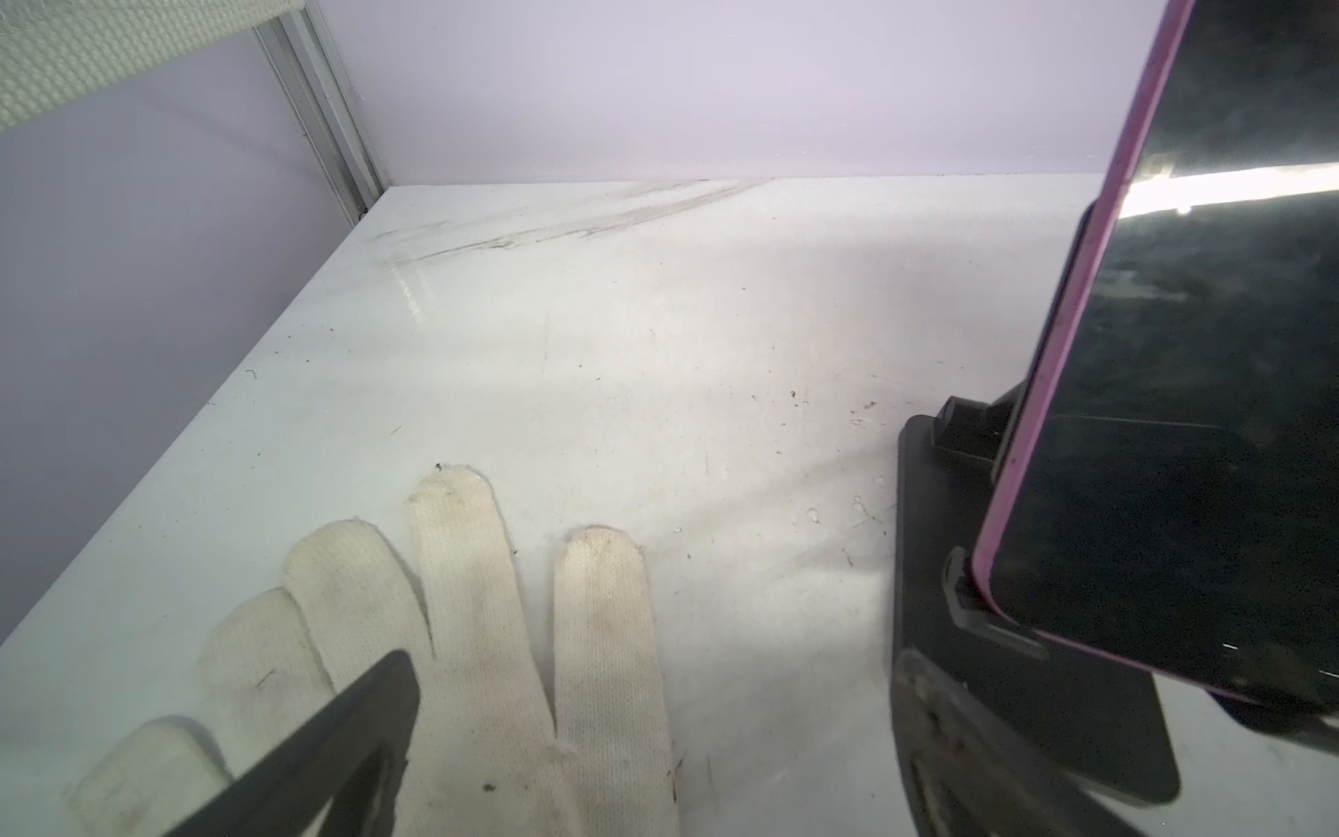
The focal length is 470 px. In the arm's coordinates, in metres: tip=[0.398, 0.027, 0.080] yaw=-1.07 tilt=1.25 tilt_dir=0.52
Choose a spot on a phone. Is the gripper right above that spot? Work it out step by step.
Phone: pixel (1196, 434)
Going straight down, the gripper lands at: (671, 747)
Gap right in the picture ≈ 0.113 m
Gap up in the picture ≈ 0.033 m
Picture right, in the arm's axes = (cos(yaw), sin(yaw)) = (cos(-1.07), sin(-1.07)) = (0.480, -0.877)
Picture up, in the arm's axes = (-sin(yaw), cos(yaw)) = (0.877, 0.480)
Move = gap right × picture right + gap up × picture up = 0.113 × (0.480, -0.877) + 0.033 × (0.877, 0.480) = (0.083, -0.083) m
Goal = tip + move = (0.398, 0.027) + (0.083, -0.083) = (0.481, -0.056) m
Length of the move = √(0.083² + (-0.083)²) = 0.117 m
Lined up (within 0.02 m)? 0.117 ≥ 0.02, so no
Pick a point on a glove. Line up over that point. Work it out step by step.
Glove: pixel (478, 637)
Going straight down, the gripper lands at: (671, 747)
Gap right in the picture ≈ -0.063 m
Gap up in the picture ≈ 0.029 m
Picture right, in the arm's axes = (cos(yaw), sin(yaw)) = (cos(-1.07), sin(-1.07)) = (0.480, -0.877)
Picture up, in the arm's axes = (-sin(yaw), cos(yaw)) = (0.877, 0.480)
Move = gap right × picture right + gap up × picture up = -0.063 × (0.480, -0.877) + 0.029 × (0.877, 0.480) = (-0.005, 0.069) m
Goal = tip + move = (0.398, 0.027) + (-0.005, 0.069) = (0.393, 0.096) m
Length of the move = √((-0.005)² + 0.069²) = 0.069 m
Lined up before moving (within 0.02 m)? 0.069 ≥ 0.02, so no
